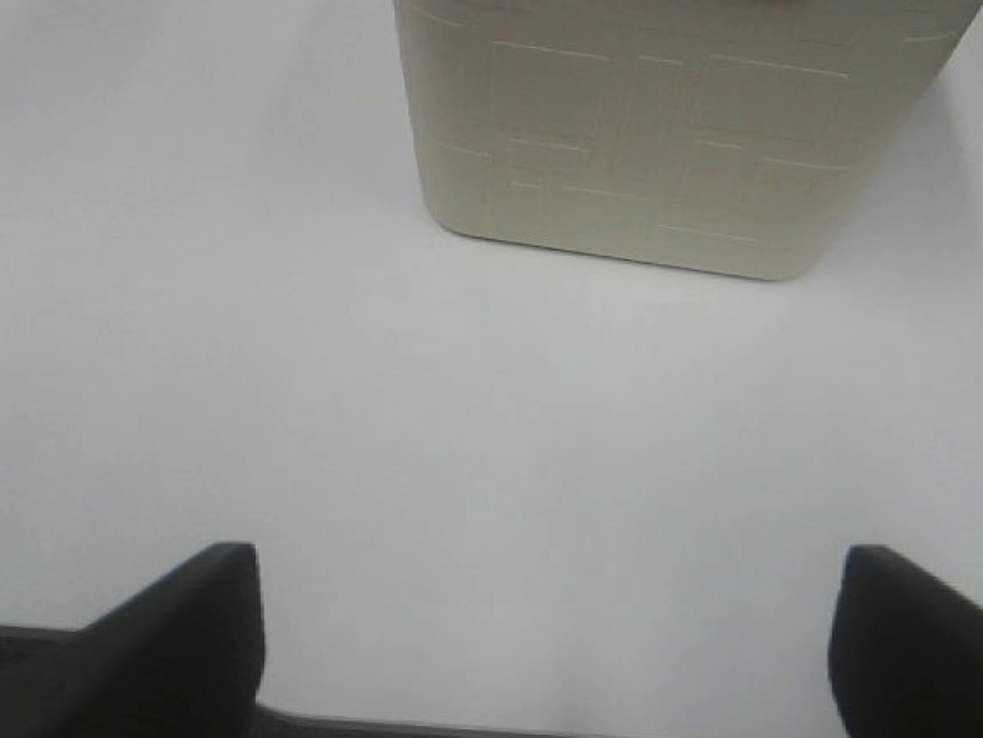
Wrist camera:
Q1. How much up-down offset separates the beige basket at [687, 139] from the TCP's approach line in the tool frame?
A1. Should be 3.7 cm up.

Q2. How far from the camera would you say the beige basket at [687, 139] is?
A2. Depth: 37.6 cm.

Q3. My fingers vs the beige basket at [687, 139]: how far apart, left to right?
A3. From here, 6.6 cm to the right.

